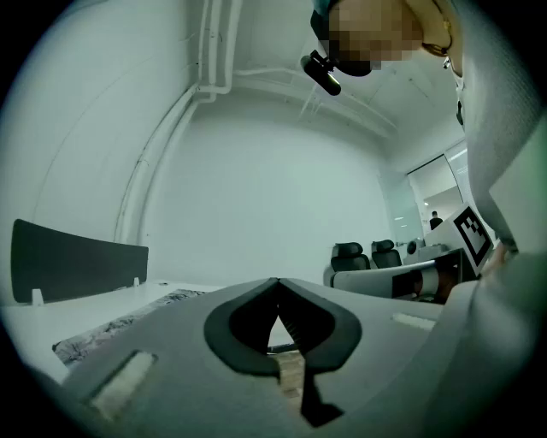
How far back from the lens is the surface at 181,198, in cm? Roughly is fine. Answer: The surface at 181,198 sits about 106cm away.
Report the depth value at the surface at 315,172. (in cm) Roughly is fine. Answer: Depth: 157cm.
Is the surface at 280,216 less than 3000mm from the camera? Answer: yep
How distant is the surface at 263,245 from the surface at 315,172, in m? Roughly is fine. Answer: Close to 1.12m.
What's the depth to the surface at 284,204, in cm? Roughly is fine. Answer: I'd say 133cm.
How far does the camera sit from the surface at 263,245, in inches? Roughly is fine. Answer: 46in from the camera.
